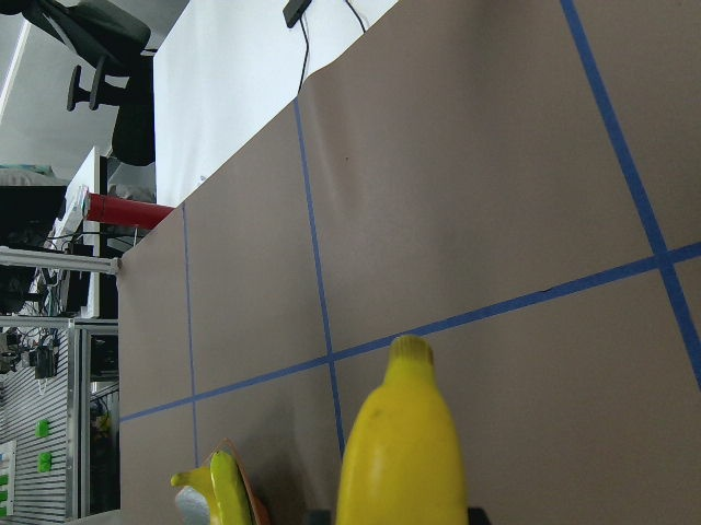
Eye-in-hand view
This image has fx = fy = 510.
viewer distance to the surface at (602, 30): 43 cm
viewer distance to the surface at (225, 438): 84 cm
viewer distance to the surface at (276, 73): 103 cm
viewer distance to the surface at (219, 279): 90 cm
viewer distance to the surface at (209, 426): 88 cm
